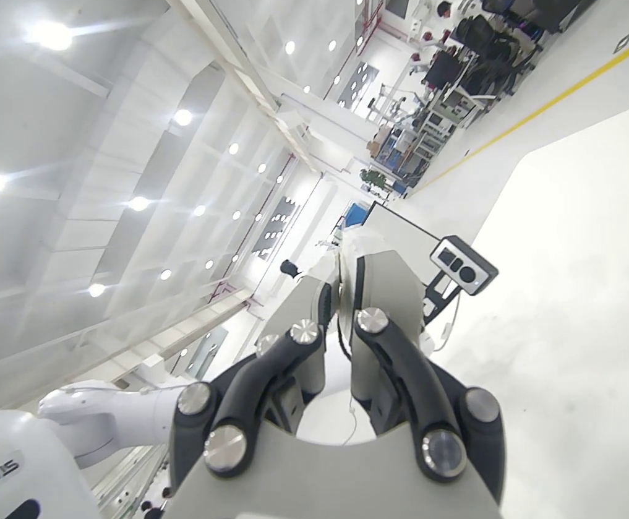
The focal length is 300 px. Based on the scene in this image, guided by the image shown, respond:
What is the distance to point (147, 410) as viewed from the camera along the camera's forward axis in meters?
0.551

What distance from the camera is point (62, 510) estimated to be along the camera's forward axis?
1.185 ft

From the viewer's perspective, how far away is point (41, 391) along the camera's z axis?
4.270 m

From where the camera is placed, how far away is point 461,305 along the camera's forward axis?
1.816 ft

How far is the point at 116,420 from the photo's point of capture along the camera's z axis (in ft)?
1.793

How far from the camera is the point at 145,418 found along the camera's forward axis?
54.5 centimetres

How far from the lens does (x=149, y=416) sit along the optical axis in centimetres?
54.6
